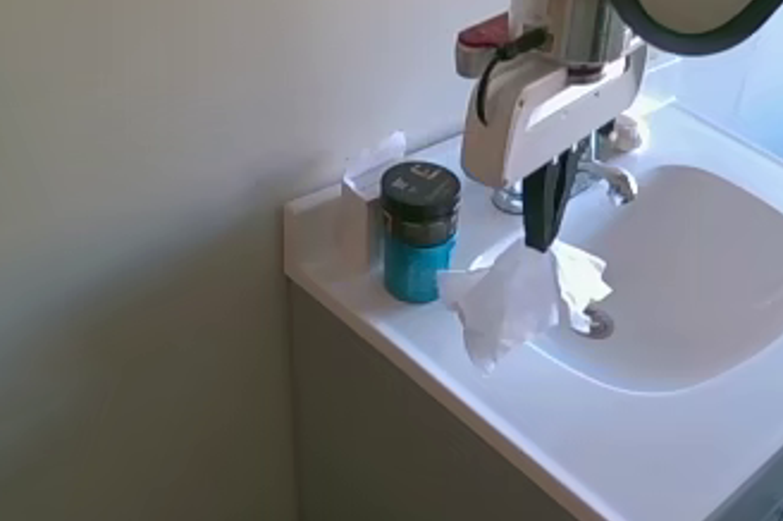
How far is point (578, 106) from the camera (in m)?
0.698
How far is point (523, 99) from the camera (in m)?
0.626
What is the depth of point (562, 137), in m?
0.696
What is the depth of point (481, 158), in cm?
64.5
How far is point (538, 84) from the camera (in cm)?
63.5
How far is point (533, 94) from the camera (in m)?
0.633
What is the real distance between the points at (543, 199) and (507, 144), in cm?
11.2
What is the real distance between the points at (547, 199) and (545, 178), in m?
0.020
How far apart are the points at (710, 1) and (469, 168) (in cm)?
21.1
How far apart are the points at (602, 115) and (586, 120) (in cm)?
2.7
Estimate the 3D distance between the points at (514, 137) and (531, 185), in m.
0.104
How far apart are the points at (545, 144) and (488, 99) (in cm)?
7.5
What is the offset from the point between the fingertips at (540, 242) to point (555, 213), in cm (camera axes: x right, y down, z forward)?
1.1, -2.0, -2.6
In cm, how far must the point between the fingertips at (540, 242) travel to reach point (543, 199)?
5.4
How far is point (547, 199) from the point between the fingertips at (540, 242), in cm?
5.6
